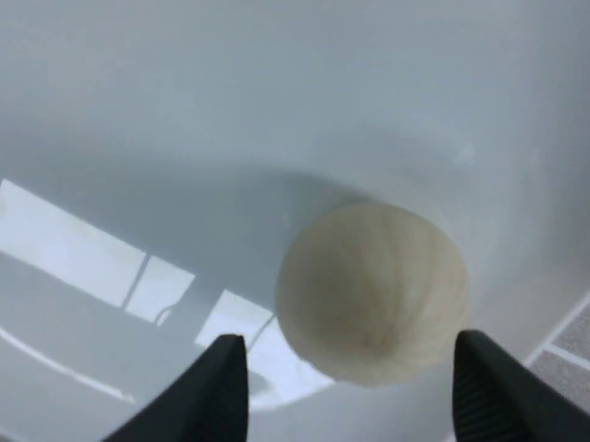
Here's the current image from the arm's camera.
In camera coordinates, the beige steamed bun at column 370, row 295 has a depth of 0.139 m.
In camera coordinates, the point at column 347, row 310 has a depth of 0.140 m.
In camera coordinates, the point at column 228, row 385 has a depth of 0.101 m.
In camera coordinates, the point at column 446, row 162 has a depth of 0.160 m.
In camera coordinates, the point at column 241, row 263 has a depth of 0.181 m.
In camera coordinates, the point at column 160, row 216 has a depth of 0.179 m.
